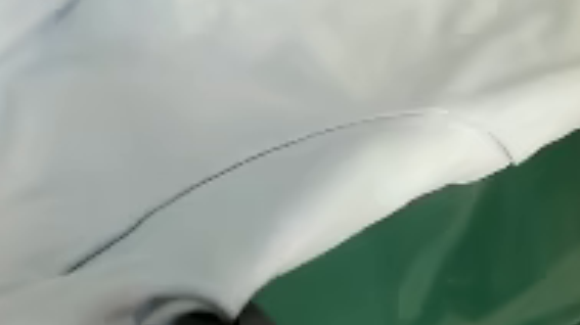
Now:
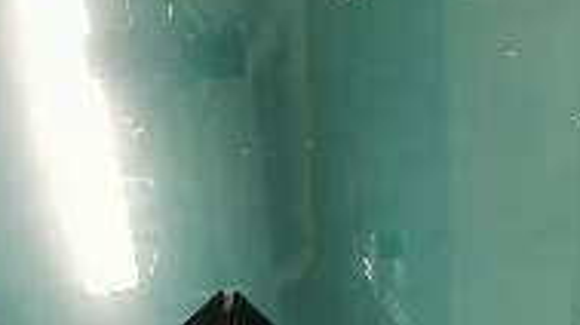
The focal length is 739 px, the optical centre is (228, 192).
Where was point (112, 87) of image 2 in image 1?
out of view
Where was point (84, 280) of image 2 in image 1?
out of view
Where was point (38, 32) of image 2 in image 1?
out of view
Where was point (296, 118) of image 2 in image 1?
out of view
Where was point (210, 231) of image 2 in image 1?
out of view
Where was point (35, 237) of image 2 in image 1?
out of view
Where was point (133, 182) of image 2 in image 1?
out of view
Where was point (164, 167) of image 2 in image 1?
out of view
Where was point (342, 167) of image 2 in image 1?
out of view
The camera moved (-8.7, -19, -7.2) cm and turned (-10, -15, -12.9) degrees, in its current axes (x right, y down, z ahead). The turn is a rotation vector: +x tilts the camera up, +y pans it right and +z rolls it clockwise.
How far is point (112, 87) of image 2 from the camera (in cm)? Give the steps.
Same point in image 1: out of view, so can't triangulate
Depth by eye ≈ 32.8 cm
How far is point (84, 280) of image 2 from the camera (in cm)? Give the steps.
Same point in image 1: out of view, so can't triangulate
Depth by eye ≈ 35.7 cm
